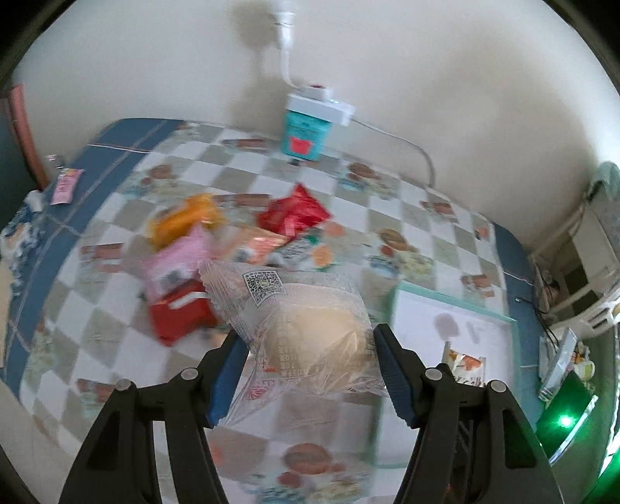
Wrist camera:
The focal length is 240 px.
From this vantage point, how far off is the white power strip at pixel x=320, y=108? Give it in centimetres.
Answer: 34 centimetres.
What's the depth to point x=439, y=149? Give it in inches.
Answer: 16 inches.
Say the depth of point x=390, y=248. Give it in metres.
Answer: 0.36 metres.
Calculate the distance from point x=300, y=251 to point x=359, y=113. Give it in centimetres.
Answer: 32 centimetres.
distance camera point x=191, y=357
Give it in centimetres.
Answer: 22 centimetres.
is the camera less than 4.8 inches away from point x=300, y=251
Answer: Nope.
